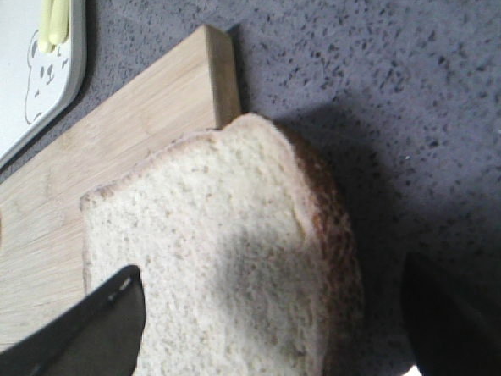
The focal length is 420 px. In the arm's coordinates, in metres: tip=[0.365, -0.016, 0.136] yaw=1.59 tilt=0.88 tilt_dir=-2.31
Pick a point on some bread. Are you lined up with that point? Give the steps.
Bread: pixel (232, 222)
Where the gripper would land if lowered vertically: (291, 289)
Error right in the picture ≈ -0.024 m
Error up in the picture ≈ 0.020 m
Picture right, in the arm's axes = (cos(yaw), sin(yaw)) = (cos(1.59), sin(1.59)) = (-0.019, 1.000)
Picture up, in the arm's axes = (-sin(yaw), cos(yaw)) = (-1.000, -0.019)
Move = error right × picture right + error up × picture up = -0.024 × (-0.019, 1.000) + 0.020 × (-1.000, -0.019) = (-0.020, -0.024) m
Goal = tip + move = (0.365, -0.016) + (-0.020, -0.024) = (0.345, -0.040) m
Length of the move = √((-0.020)² + (-0.024)²) = 0.031 m
Lined up (within 0.02 m)? 0.031 ≥ 0.02, so no
